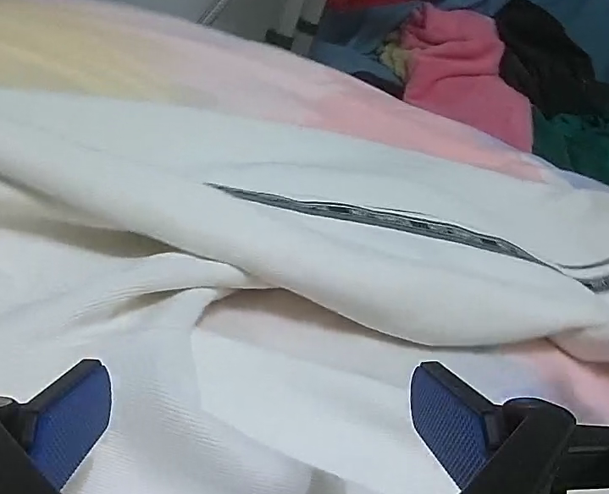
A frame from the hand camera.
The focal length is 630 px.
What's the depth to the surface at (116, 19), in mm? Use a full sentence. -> Along the camera's viewing axis, the surface at (116, 19) is 523 millimetres out.
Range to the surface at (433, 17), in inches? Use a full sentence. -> From the viewpoint of this photo, the surface at (433, 17) is 54.4 inches away.
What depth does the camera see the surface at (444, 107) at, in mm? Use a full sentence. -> Measured from the camera, the surface at (444, 107) is 1293 millimetres away.
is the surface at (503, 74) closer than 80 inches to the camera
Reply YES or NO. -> YES
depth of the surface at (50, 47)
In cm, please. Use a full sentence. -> The surface at (50, 47) appears at a camera distance of 44.5 centimetres.
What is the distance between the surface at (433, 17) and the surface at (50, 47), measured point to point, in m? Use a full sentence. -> Going straight from the surface at (433, 17) to the surface at (50, 47) covers 1.125 metres.
